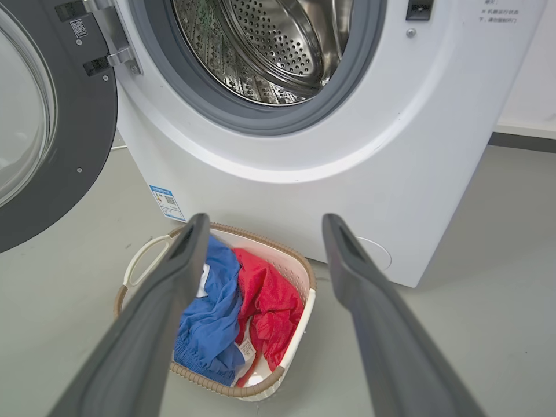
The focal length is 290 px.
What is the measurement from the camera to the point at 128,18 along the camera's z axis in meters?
0.394

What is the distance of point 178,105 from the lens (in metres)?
0.474

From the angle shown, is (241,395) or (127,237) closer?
(241,395)

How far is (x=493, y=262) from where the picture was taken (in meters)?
0.614

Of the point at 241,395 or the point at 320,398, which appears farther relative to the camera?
the point at 320,398

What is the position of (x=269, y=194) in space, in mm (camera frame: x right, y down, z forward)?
(-18, -25, 515)

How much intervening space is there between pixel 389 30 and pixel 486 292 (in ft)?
1.726

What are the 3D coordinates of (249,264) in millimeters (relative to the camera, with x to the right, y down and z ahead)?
(-49, 96, 486)

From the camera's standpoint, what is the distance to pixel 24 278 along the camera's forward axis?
68.3 centimetres

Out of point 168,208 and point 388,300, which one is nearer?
point 388,300

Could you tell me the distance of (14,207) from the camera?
38.3 centimetres

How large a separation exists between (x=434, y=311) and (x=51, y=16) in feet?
2.487

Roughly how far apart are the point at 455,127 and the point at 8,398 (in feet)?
2.769

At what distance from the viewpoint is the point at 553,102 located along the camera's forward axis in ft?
2.466

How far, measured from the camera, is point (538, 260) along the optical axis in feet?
1.992

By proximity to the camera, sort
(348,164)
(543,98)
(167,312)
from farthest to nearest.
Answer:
(543,98), (348,164), (167,312)

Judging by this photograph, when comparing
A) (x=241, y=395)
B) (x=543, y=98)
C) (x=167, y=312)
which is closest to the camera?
(x=167, y=312)

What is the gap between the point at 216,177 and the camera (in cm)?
53.6

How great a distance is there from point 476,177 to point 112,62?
2.897 feet

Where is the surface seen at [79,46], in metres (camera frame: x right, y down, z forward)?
(-0.274, -0.224, 0.368)

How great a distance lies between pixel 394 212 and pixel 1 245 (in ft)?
1.940

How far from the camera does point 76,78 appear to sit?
0.378 meters

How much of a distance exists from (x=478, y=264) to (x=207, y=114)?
0.616m
